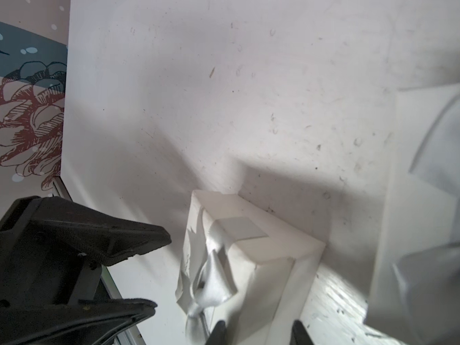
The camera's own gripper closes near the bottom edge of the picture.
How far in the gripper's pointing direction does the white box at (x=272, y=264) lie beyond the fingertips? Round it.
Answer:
Approx. 1 cm.
